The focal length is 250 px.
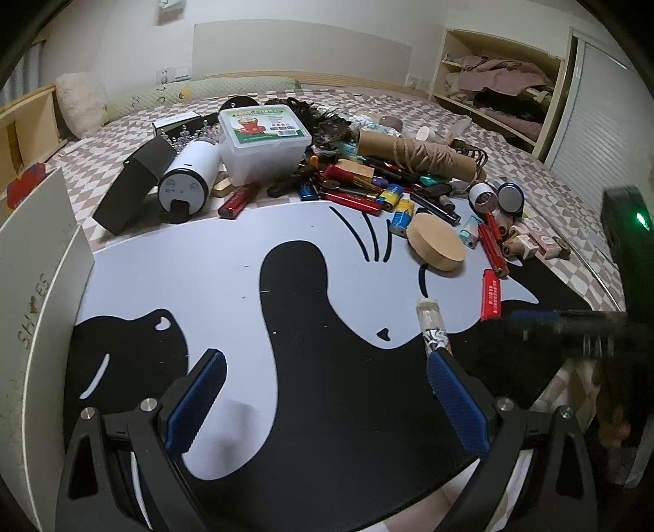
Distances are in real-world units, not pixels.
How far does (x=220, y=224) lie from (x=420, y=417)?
0.250 m

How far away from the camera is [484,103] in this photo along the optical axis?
0.941 metres

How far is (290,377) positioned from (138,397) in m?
0.106

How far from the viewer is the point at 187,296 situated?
0.179m

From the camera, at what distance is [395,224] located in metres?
0.259

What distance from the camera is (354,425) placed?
0.128m

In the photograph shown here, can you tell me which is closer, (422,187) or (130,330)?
(130,330)

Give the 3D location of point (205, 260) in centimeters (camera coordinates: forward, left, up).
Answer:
(20.7, 10.6, 1.8)

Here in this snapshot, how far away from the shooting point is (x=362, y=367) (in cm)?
15.6

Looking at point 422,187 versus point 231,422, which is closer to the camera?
point 231,422

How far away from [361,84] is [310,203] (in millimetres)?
1272

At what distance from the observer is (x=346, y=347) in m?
0.165

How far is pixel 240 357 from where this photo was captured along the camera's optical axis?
0.151 meters

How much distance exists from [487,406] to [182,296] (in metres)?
0.205

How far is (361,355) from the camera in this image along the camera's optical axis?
0.531 ft

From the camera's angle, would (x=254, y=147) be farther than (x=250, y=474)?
Yes

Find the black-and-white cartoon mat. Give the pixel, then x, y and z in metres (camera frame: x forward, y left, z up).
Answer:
(229, 278), at (0.196, 0.078, 0.002)

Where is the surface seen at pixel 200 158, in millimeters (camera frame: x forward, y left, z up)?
(245, 146, 145)

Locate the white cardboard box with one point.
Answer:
(37, 262)
